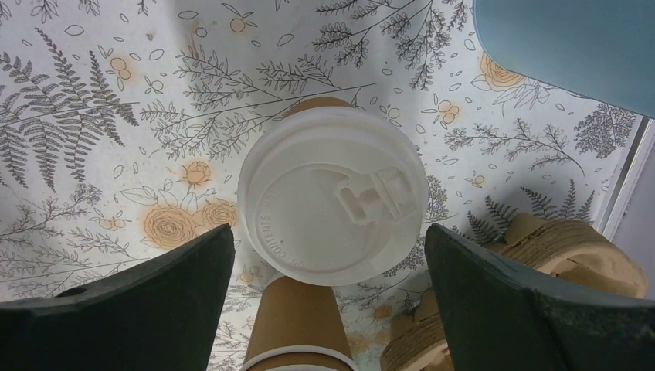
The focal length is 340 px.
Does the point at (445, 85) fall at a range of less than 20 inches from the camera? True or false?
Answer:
True
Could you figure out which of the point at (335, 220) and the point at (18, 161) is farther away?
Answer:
The point at (18, 161)
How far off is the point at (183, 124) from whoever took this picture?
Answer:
Roughly 8.9 inches
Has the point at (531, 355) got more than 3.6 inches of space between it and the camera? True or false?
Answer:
False
